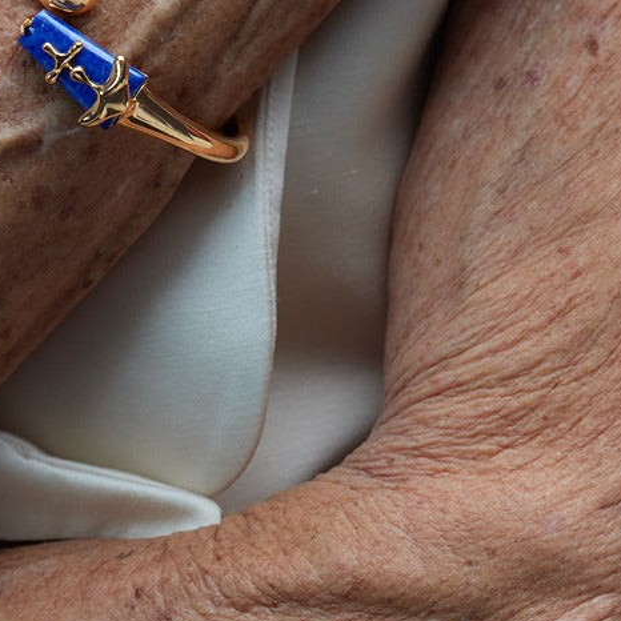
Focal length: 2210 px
(1) Less than 99 centimeters from the camera: is that where the lapis lazuli stone is? Write 1 for yes and 0 for no.
Solution: 1
(2) Less than 21 centimeters from the camera: is that where the spot at pixel (493, 220) is? Write 1 for yes and 0 for no.
Solution: 0
(3) What is the distance between the camera and the spot at pixel (457, 55) (centimeters)? Roughly is fine.
Solution: about 45 centimeters
(4) How far is the lapis lazuli stone at (69, 55) away from the spot at pixel (513, 61) (centimeters)? Roughly is fine.
Solution: about 10 centimeters
(5) how far between the spot at pixel (493, 220) and the spot at pixel (457, 55)
(Unit: centimeters) Roughly is fine.
Solution: about 4 centimeters
(6) Compute the depth of the spot at pixel (545, 391) in camera coordinates. (Unit: centimeters) Roughly is fine.
Solution: about 43 centimeters
(7) From the camera's point of view, is the spot at pixel (513, 61) more than 70 centimeters away? Write 1 for yes and 0 for no.
Solution: 0
